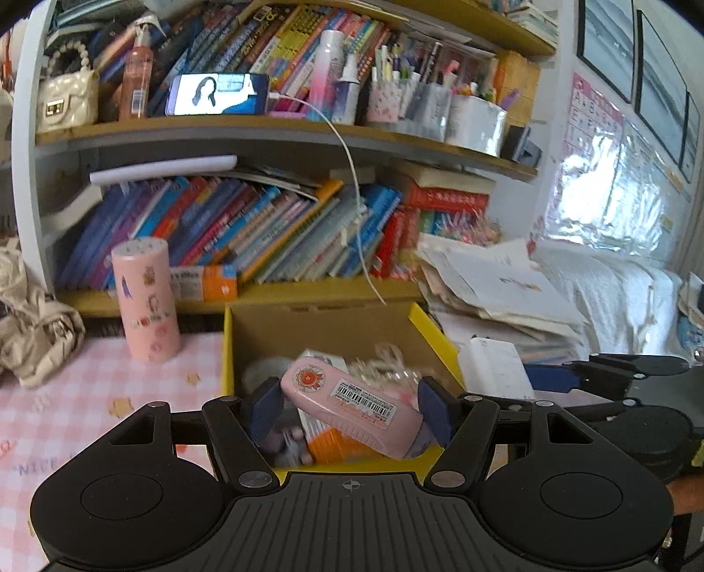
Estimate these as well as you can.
### Is point x=627, y=386 nearer the camera than point x=367, y=158 is? Write 1 for yes and 0 for no.
1

### What's the depth of point x=273, y=221 in this frame, in centimetres? Digits only.
53.6

### What is the distance between the camera and point x=129, y=302, in centimetres? Digits only.
35.2

### What's the length of the vector from point x=273, y=221 to point x=117, y=377, in centimetres? Digits only.
35.3

